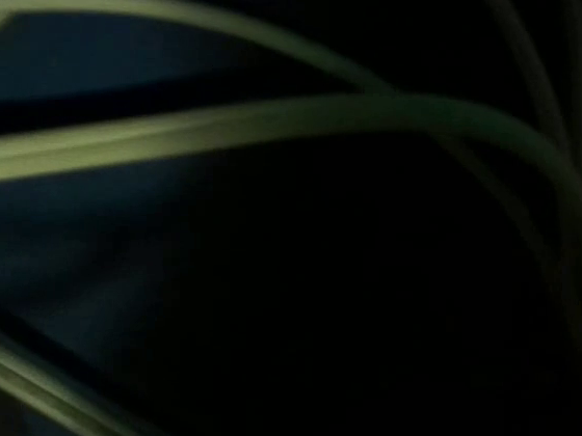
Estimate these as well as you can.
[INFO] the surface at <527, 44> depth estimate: 12.6 cm
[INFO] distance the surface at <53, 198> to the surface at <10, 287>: 2.2 cm
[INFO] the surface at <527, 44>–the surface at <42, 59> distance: 8.5 cm
